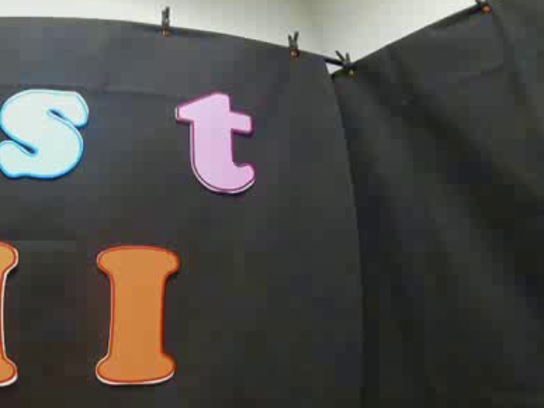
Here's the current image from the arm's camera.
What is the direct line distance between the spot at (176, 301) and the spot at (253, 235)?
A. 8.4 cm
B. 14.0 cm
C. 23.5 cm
C.
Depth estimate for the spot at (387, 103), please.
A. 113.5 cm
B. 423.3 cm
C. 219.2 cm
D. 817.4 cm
A.
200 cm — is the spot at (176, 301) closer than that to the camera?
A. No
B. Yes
B.
